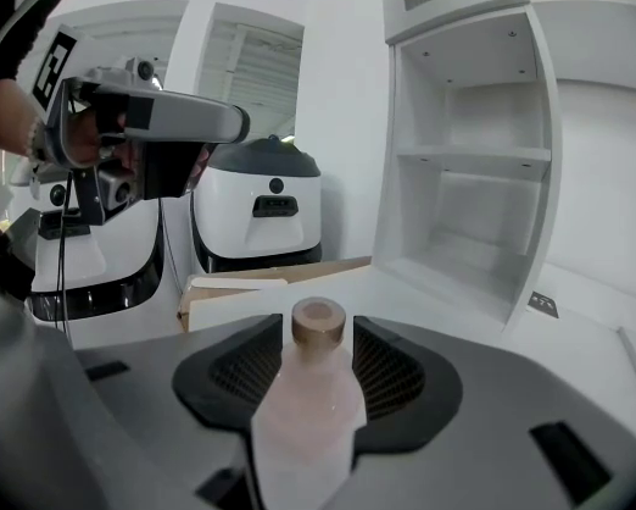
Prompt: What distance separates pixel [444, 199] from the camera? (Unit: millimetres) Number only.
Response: 460

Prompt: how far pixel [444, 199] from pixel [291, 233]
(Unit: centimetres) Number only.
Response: 53.1

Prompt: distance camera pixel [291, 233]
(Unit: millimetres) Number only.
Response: 691

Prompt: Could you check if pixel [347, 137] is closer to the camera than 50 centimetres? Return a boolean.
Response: False

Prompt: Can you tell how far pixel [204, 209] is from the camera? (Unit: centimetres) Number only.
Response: 54.9

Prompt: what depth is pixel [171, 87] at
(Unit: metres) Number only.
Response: 0.682

